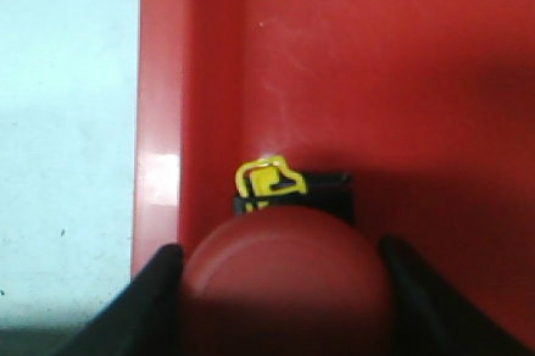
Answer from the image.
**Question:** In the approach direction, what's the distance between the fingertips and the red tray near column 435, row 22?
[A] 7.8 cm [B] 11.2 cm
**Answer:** [A] 7.8 cm

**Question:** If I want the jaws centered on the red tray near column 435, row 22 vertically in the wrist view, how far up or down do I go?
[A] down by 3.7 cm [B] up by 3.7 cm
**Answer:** [B] up by 3.7 cm

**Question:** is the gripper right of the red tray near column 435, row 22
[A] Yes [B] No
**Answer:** [B] No

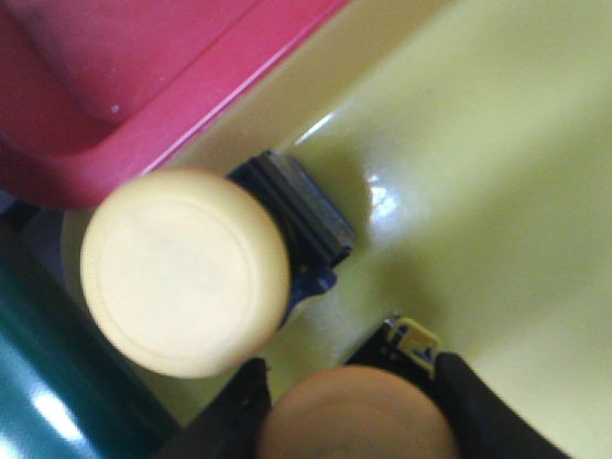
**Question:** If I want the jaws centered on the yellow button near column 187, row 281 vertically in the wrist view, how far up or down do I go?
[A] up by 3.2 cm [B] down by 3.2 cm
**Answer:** [A] up by 3.2 cm

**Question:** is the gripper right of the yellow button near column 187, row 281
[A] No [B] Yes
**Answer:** [B] Yes

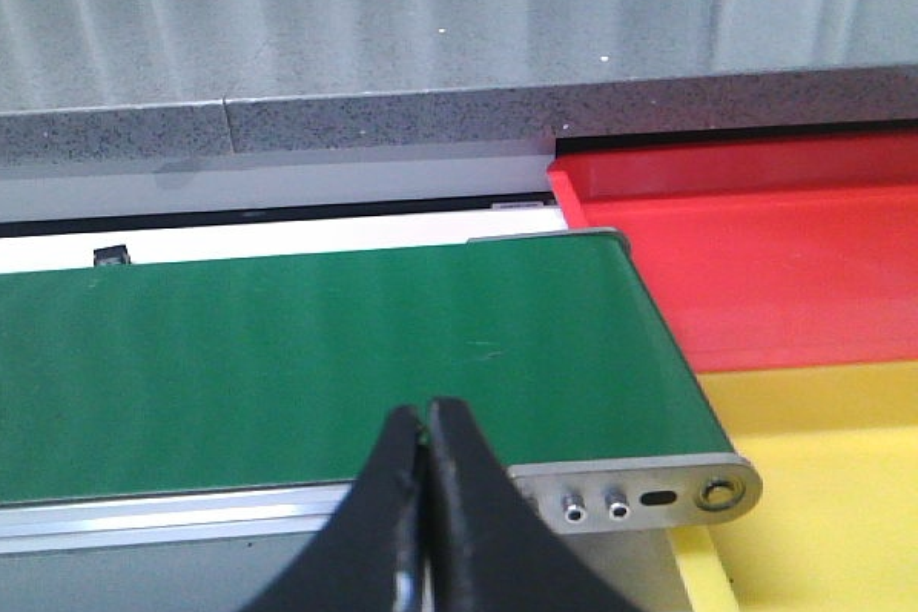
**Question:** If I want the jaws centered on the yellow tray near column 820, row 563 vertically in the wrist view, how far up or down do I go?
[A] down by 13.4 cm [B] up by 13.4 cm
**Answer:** [A] down by 13.4 cm

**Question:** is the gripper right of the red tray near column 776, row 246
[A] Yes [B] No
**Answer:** [B] No

